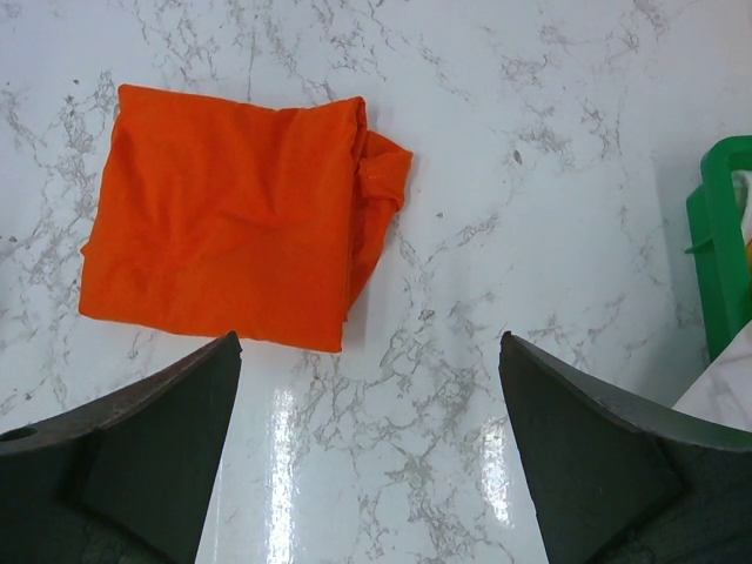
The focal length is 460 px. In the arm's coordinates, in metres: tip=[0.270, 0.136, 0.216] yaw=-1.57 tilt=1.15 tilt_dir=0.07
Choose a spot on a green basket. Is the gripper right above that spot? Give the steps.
Green basket: pixel (724, 279)
Going straight down, the gripper lands at: (413, 385)
Gap right in the picture ≈ 0.196 m
Gap up in the picture ≈ 0.057 m
Picture right, in the arm's axes = (cos(yaw), sin(yaw)) = (cos(-1.57), sin(-1.57)) = (0.001, -1.000)
Picture up, in the arm's axes = (-sin(yaw), cos(yaw)) = (1.000, 0.001)
Move = gap right × picture right + gap up × picture up = 0.196 × (0.001, -1.000) + 0.057 × (1.000, 0.001) = (0.057, -0.196) m
Goal = tip + move = (0.270, 0.136) + (0.057, -0.196) = (0.327, -0.060) m
Distance to move = √(0.057² + (-0.196)²) = 0.204 m
Lined up (within 0.02 m)? 0.204 ≥ 0.02, so no
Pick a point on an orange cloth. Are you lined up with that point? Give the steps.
Orange cloth: pixel (243, 217)
Going straight down, the gripper lands at: (413, 385)
Gap right in the picture ≈ -0.129 m
Gap up in the picture ≈ 0.131 m
Picture right, in the arm's axes = (cos(yaw), sin(yaw)) = (cos(-1.57), sin(-1.57)) = (0.001, -1.000)
Picture up, in the arm's axes = (-sin(yaw), cos(yaw)) = (1.000, 0.001)
Move = gap right × picture right + gap up × picture up = -0.129 × (0.001, -1.000) + 0.131 × (1.000, 0.001) = (0.131, 0.129) m
Goal = tip + move = (0.270, 0.136) + (0.131, 0.129) = (0.401, 0.265) m
Distance to move = √(0.131² + 0.129²) = 0.184 m
Lined up (within 0.02 m)? 0.184 ≥ 0.02, so no
